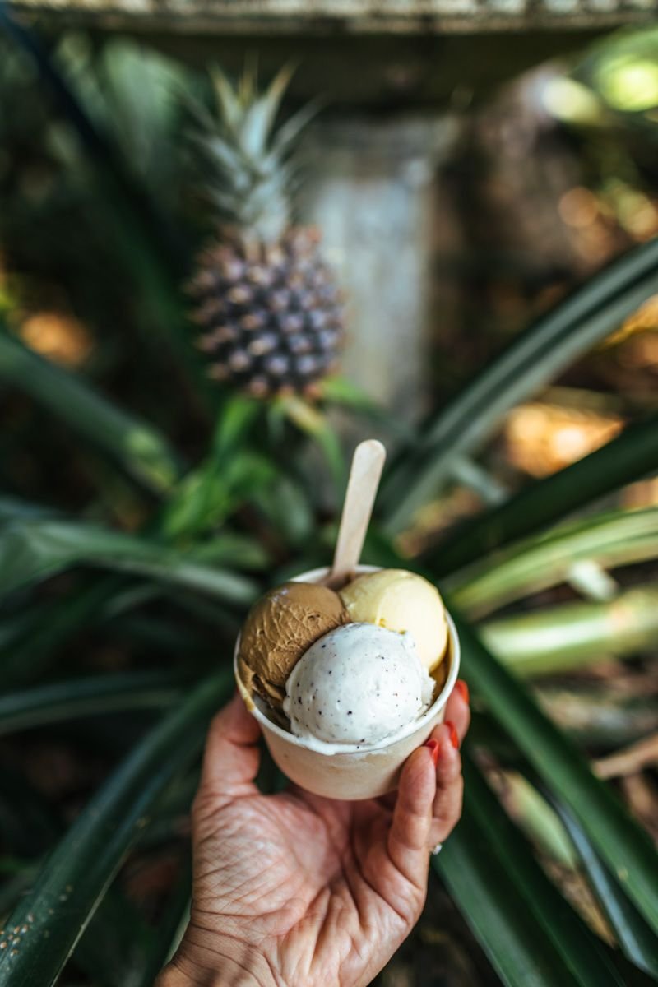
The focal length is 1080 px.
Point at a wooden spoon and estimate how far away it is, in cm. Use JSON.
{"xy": [356, 509], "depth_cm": 47.3}
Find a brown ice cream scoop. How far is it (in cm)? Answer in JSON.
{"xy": [284, 635], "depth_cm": 45.0}
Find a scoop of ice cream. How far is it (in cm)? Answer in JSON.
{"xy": [356, 685], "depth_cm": 41.8}
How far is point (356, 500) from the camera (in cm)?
47.3
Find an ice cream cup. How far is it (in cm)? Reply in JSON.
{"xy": [349, 759], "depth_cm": 42.9}
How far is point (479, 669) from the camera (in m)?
0.532
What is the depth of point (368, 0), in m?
0.527
